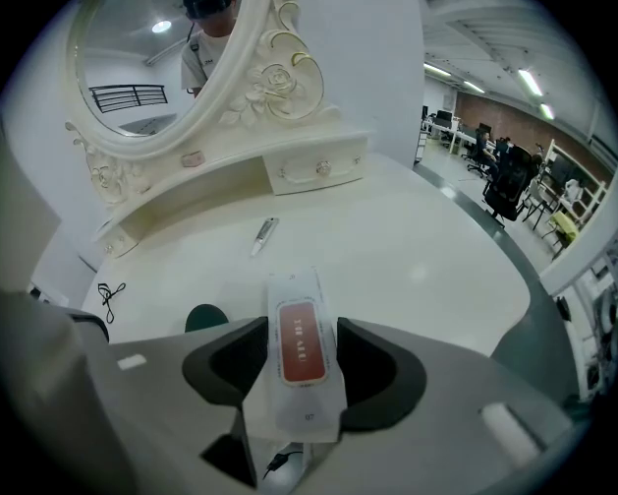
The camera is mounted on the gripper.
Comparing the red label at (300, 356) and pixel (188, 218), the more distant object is pixel (188, 218).
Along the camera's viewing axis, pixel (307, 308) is 11.1 centimetres out.
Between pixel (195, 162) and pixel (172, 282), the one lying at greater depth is pixel (195, 162).
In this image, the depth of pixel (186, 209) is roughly 29.9 centimetres.
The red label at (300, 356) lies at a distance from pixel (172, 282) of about 19.7 centimetres.
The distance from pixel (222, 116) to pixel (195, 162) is 12.0 centimetres.
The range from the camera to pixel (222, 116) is 20.7 centimetres.
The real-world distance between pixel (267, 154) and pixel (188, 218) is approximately 23.2 centimetres.
